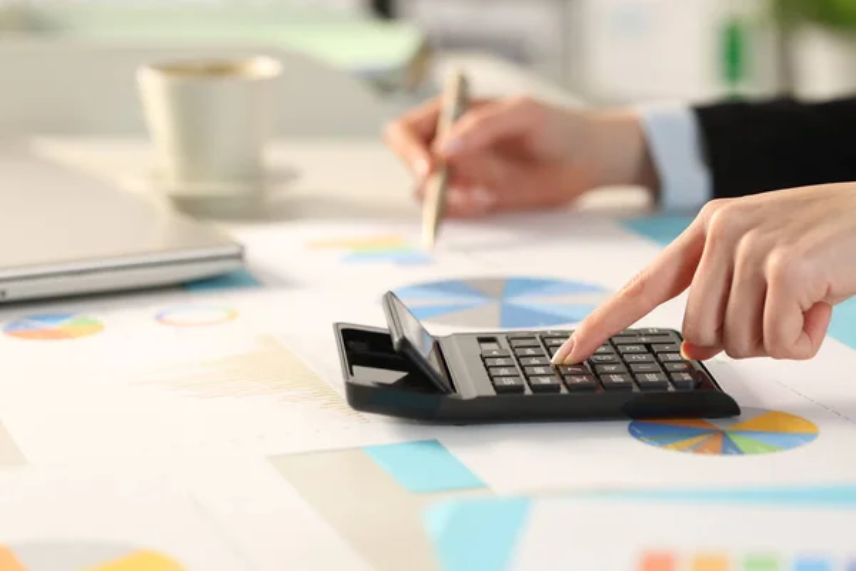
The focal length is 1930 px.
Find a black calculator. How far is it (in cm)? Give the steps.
Position in the image: (521, 374)
Endpoints: (341, 363), (738, 406)
Apparent size = sqrt((738 - 341)^2 + (406 - 363)^2) = 399 px
Physical size: about 17.0 cm
Depth = focal length * physical size / apparent size = 1930 * 17.0 / 399 = 82.2 cm
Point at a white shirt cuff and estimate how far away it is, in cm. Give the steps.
Position in the image: (676, 156)
Endpoints: (662, 104), (694, 210)
Apparent size = sqrt((694 - 662)^2 + (210 - 104)^2) = 111 px
Physical size: about 6.9 cm
Depth = focal length * physical size / apparent size = 1930 * 6.9 / 111 = 120.0 cm
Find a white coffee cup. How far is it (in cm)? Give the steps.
Position in the image: (210, 123)
Endpoints: (210, 194), (211, 60)
Apparent size = sqrt((211 - 210)^2 + (194 - 60)^2) = 134 px
Physical size: about 8.2 cm
Depth = focal length * physical size / apparent size = 1930 * 8.2 / 134 = 118.1 cm
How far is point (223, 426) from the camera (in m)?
0.819
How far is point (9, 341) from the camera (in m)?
0.912
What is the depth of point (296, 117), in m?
1.438
